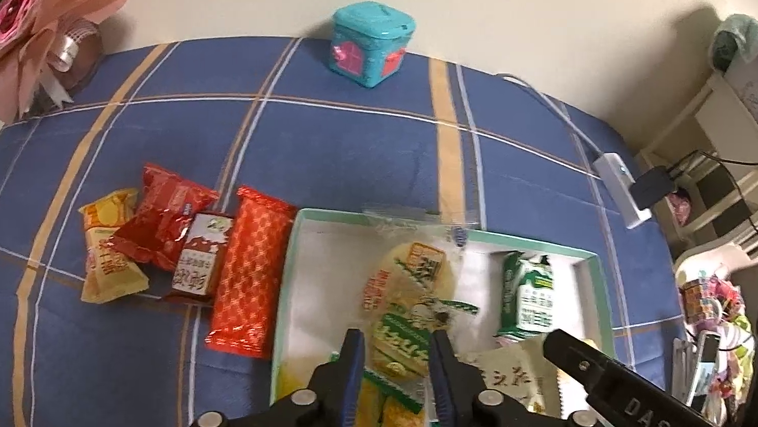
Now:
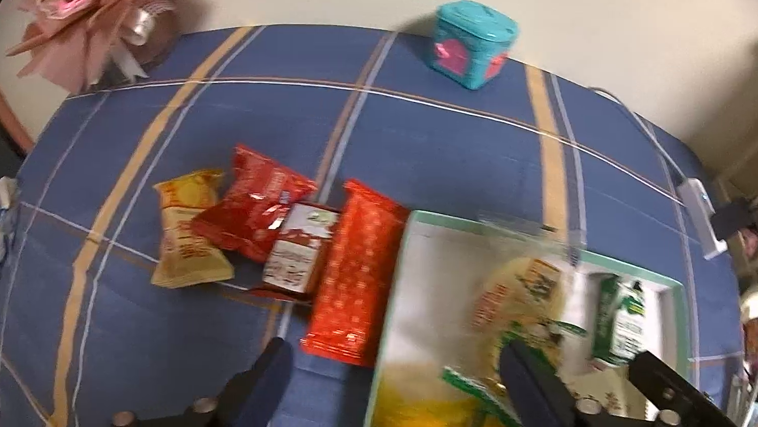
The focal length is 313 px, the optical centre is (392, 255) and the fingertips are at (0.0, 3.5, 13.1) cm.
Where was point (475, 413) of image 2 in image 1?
[377, 396]
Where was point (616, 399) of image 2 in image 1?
[525, 372]
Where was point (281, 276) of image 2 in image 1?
[187, 282]
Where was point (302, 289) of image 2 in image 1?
[204, 291]
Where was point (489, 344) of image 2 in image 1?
[373, 328]
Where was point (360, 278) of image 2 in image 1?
[254, 277]
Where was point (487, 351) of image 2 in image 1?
[372, 334]
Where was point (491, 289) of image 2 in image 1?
[375, 275]
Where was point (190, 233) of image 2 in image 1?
[109, 250]
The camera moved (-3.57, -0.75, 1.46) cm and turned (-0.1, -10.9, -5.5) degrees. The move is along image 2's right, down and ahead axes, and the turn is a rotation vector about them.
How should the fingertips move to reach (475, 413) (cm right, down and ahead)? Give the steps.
In image 1: (377, 396)
Lens distortion: too large to triangulate
Estimated depth ≈ 16.6 cm
Right of the camera ≈ 5.0 cm
Down from the camera ≈ 9.5 cm
From the fingertips = (right, down, depth) - fingertips = (5.0, 9.5, 16.6) - (0.0, 3.5, 13.1) = (5.0, 6.0, 3.5) cm
Is that point where the fingertips would close? no
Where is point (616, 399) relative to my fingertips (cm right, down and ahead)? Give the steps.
In image 1: (525, 372)
Lens distortion: too large to triangulate
Estimated depth ≈ 15.6 cm
Right of the camera ≈ 15.3 cm
Down from the camera ≈ 9.8 cm
From the fingertips = (right, down, depth) - fingertips = (15.3, 9.8, 15.6) - (0.0, 3.5, 13.1) = (15.3, 6.3, 2.5) cm
Is that point where the fingertips would close? no
